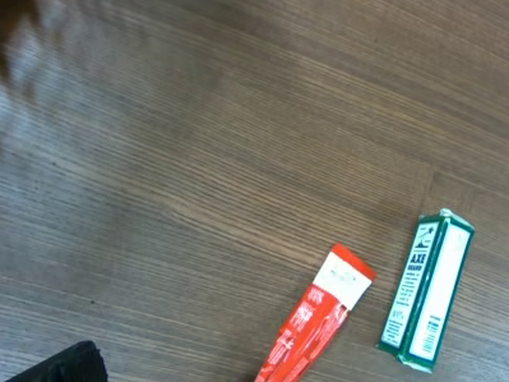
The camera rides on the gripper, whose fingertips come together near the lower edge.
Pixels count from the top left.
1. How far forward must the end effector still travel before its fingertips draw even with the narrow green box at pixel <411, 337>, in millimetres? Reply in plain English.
Counting only the direction the gripper points, the narrow green box at pixel <411, 337> is ahead of the jaw tips by 124 millimetres.
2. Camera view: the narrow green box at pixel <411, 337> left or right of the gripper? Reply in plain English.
The lateral correction needed for the narrow green box at pixel <411, 337> is to the right.
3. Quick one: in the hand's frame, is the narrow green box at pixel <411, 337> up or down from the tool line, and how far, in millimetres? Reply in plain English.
The up/down move of the end effector in its own frame that lines it up with the narrow green box at pixel <411, 337> is 105 millimetres down.
